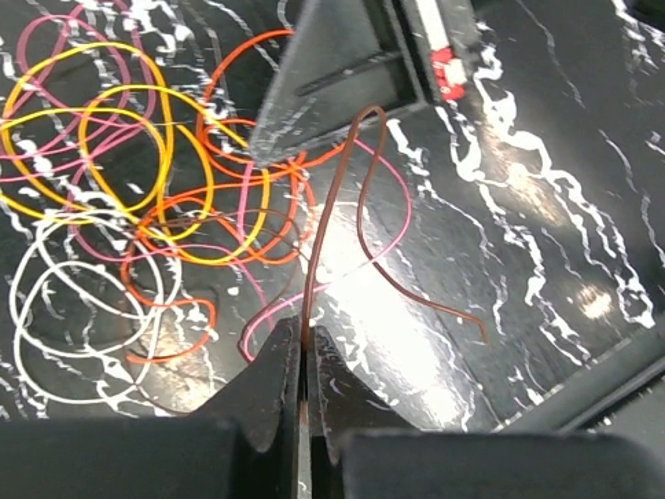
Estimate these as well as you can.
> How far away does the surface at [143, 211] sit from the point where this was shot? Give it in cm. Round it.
The camera sees the surface at [143, 211] at a depth of 36 cm.
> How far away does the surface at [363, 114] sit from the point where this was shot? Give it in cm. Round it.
The camera sees the surface at [363, 114] at a depth of 23 cm.
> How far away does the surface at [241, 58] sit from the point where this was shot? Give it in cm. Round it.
The camera sees the surface at [241, 58] at a depth of 36 cm.
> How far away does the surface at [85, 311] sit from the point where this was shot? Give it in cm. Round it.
The camera sees the surface at [85, 311] at a depth of 35 cm.
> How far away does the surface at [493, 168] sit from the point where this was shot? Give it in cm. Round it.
The camera sees the surface at [493, 168] at a depth of 39 cm.
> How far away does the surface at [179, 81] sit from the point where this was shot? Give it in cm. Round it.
The camera sees the surface at [179, 81] at a depth of 36 cm.
